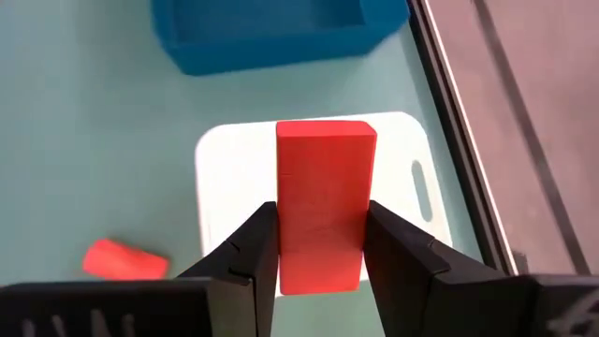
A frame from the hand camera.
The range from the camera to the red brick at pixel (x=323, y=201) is 9.2 cm.
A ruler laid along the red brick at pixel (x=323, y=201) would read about 6.0 cm.
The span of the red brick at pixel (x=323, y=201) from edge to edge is 2.8 cm.
